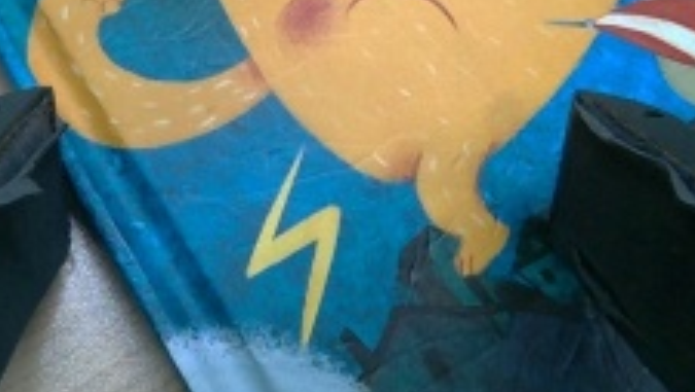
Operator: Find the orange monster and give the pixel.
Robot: (x=372, y=4)
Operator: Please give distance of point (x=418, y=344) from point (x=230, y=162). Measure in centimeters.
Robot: ~3.4 centimeters
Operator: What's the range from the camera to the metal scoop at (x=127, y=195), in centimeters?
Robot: This photo doesn't show any metal scoop.
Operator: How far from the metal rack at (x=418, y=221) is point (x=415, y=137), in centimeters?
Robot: I can't tell, because I don't see any metal rack.
